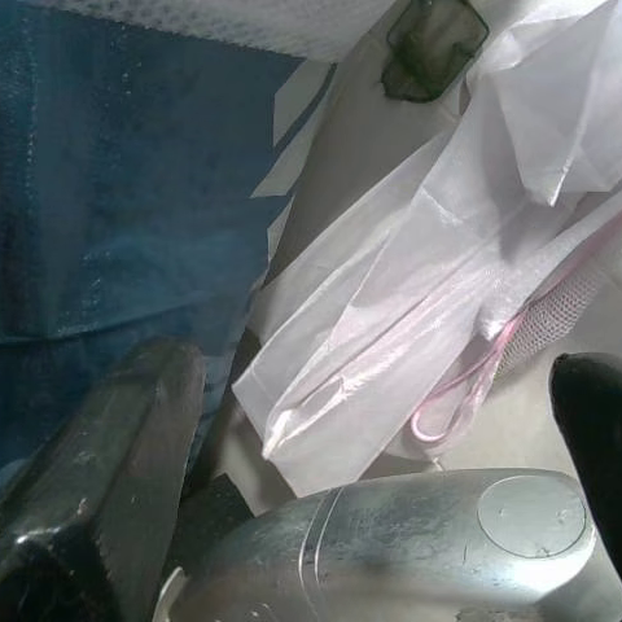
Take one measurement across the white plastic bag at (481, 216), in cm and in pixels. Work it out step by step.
Real size ≈ 16.0 cm
Edges: (416, 153), (552, 285)
Size in pixels = √((552 − 416)² + (285 − 153)²) = 190 px
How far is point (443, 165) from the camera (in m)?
0.423
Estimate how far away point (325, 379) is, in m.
0.551
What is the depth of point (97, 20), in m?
0.252
